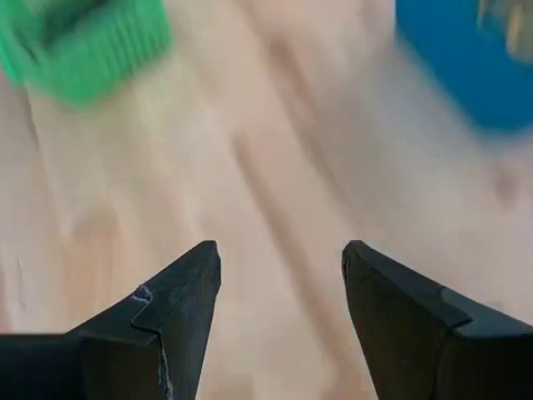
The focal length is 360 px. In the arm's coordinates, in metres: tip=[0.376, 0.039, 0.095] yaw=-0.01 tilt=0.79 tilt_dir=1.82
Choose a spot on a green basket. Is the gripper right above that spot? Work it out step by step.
Green basket: at (72, 46)
Where the gripper would land: (317, 298)
Error right in the image ≈ -0.131 m
Error up in the image ≈ 0.142 m
Image right, in the arm's axes = (cos(yaw), sin(yaw)) = (cos(-0.01), sin(-0.01)) = (1.000, -0.010)
Image up, in the arm's axes = (-sin(yaw), cos(yaw)) = (0.010, 1.000)
Move = error right × image right + error up × image up = -0.131 × (1.000, -0.010) + 0.142 × (0.010, 1.000) = (-0.130, 0.143) m
New position = tip + move = (0.376, 0.039) + (-0.130, 0.143) = (0.246, 0.182) m
Length of the move = √((-0.130)² + 0.143²) = 0.193 m
Lined up (within 0.02 m)? 0.193 ≥ 0.02, so no
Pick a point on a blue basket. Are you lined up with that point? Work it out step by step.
Blue basket: at (496, 87)
Where the gripper would land: (317, 298)
Error right in the image ≈ 0.090 m
Error up in the image ≈ 0.083 m
Image right, in the arm's axes = (cos(yaw), sin(yaw)) = (cos(-0.01), sin(-0.01)) = (1.000, -0.010)
Image up, in the arm's axes = (-sin(yaw), cos(yaw)) = (0.010, 1.000)
Move = error right × image right + error up × image up = 0.090 × (1.000, -0.010) + 0.083 × (0.010, 1.000) = (0.091, 0.082) m
New position = tip + move = (0.376, 0.039) + (0.091, 0.082) = (0.467, 0.121) m
Length of the move = √(0.091² + 0.082²) = 0.122 m
Lined up (within 0.02 m)? 0.122 ≥ 0.02, so no
